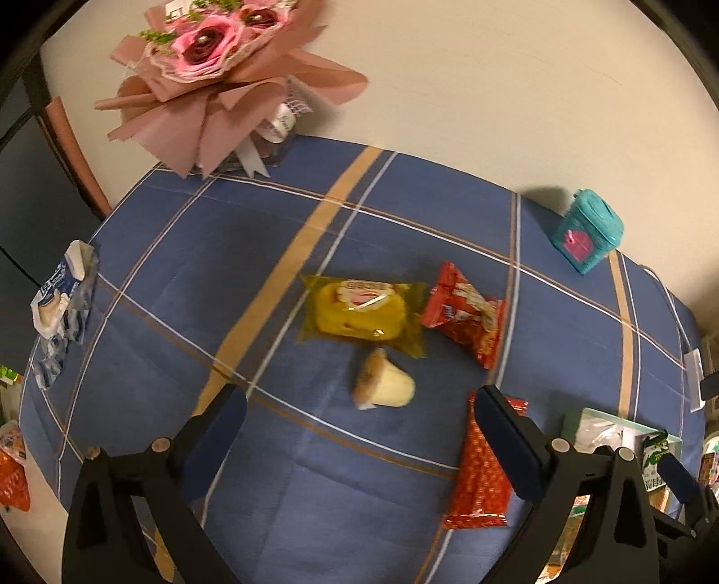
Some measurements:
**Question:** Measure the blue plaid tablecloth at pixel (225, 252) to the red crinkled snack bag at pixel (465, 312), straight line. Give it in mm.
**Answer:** Measured point to point, the blue plaid tablecloth at pixel (225, 252) and the red crinkled snack bag at pixel (465, 312) are 260 mm apart.

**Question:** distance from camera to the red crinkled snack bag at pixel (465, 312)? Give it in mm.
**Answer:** From the viewpoint of this photo, the red crinkled snack bag at pixel (465, 312) is 211 mm away.

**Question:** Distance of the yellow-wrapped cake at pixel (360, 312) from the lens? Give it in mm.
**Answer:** The estimated depth of the yellow-wrapped cake at pixel (360, 312) from the camera is 211 mm.

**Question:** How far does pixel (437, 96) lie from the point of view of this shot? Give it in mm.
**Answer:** The scene depth at pixel (437, 96) is 285 mm.

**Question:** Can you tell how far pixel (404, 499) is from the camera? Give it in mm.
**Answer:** In camera coordinates, pixel (404, 499) has a depth of 183 mm.

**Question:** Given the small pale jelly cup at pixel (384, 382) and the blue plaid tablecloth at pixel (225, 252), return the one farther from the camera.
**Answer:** Of the small pale jelly cup at pixel (384, 382) and the blue plaid tablecloth at pixel (225, 252), the camera is farther from the blue plaid tablecloth.

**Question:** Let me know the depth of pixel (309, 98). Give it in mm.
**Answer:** The image puts pixel (309, 98) at a depth of 346 mm.

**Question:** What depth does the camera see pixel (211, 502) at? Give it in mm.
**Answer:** The scene depth at pixel (211, 502) is 171 mm.

